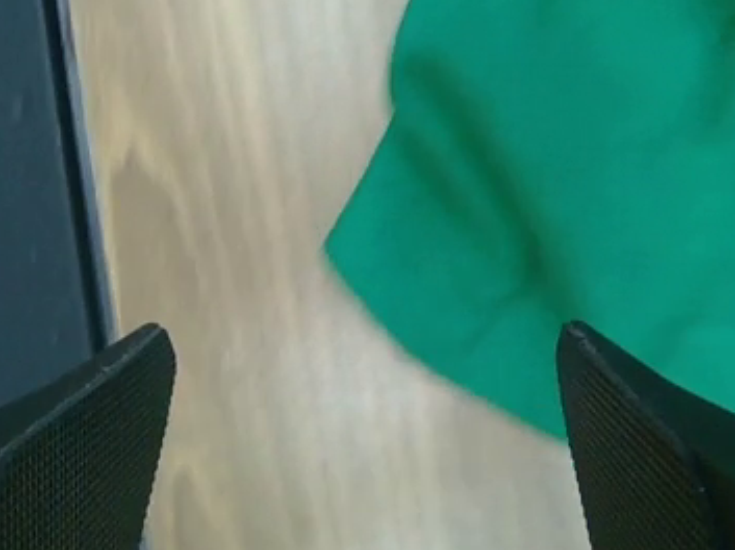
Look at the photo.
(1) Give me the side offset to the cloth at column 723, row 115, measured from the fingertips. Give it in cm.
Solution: 10.2 cm to the right
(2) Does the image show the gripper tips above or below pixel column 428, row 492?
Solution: above
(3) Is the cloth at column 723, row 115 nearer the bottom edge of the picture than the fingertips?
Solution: no
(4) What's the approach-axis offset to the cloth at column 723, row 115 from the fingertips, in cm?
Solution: around 9.6 cm
